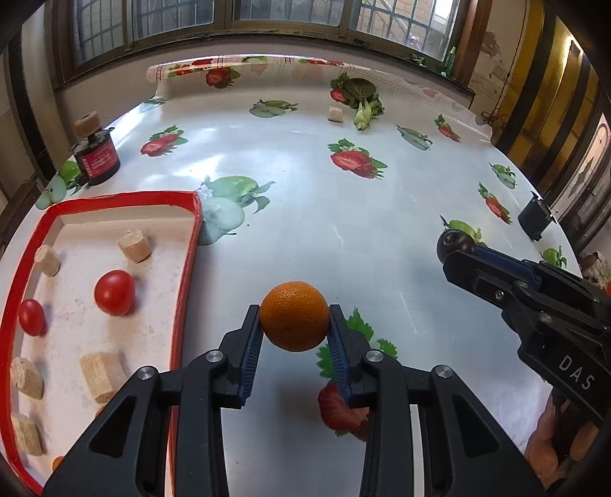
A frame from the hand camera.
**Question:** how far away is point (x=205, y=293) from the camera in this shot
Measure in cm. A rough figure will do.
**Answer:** 16 cm.

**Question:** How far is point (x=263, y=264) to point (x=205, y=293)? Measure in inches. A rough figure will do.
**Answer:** 2 in.

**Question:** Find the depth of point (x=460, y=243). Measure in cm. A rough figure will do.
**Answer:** 11 cm.

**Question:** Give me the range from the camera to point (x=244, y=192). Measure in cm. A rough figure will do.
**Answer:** 22 cm.

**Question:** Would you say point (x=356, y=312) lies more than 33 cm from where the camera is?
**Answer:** No.

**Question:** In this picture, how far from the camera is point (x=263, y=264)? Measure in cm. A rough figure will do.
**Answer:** 18 cm.

